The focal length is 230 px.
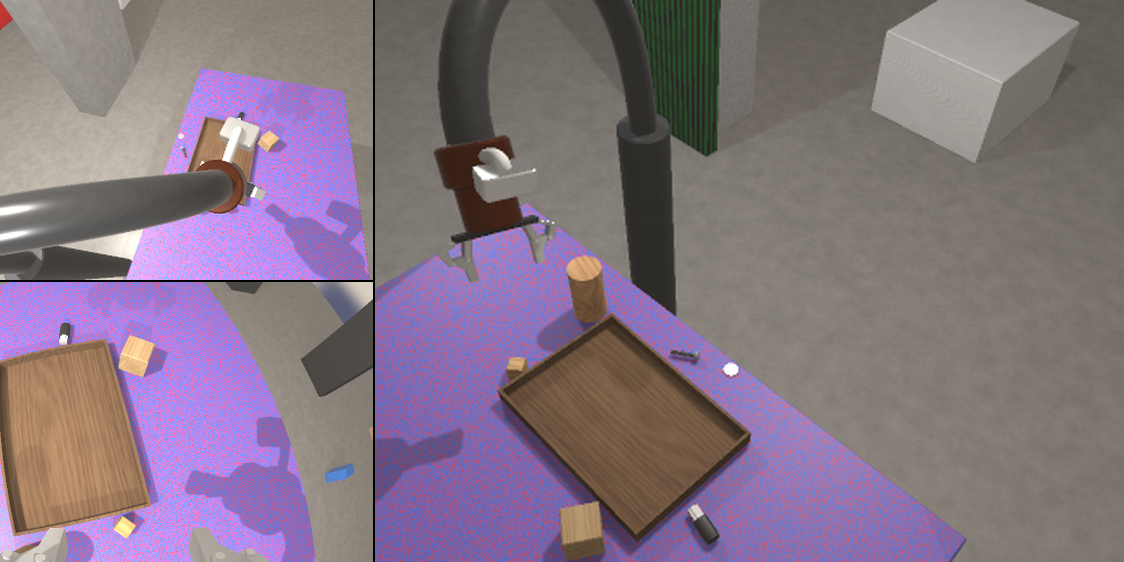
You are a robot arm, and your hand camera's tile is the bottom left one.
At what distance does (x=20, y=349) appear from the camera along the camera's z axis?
0.29m

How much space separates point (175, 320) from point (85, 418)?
10.23 inches

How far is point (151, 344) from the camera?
32.3 cm

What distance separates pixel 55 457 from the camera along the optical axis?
0.826 feet

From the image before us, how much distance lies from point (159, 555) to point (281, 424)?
314mm

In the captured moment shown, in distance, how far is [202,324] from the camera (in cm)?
44.1

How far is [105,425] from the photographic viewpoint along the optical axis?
29.2 centimetres

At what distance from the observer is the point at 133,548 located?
0.825 ft

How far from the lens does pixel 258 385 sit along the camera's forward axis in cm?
43.3

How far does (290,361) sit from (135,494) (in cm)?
215.0

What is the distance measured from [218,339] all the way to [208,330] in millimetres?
25

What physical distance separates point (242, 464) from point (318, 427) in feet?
6.06

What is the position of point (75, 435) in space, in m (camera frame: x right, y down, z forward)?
(-0.142, 0.015, 0.272)

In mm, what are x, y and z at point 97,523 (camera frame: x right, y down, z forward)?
(-105, 123, 246)

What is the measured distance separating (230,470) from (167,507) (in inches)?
4.48

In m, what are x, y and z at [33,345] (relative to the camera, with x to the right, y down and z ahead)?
(-0.231, -0.133, 0.298)

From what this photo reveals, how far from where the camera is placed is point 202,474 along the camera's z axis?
0.32m

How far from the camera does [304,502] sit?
38.5cm
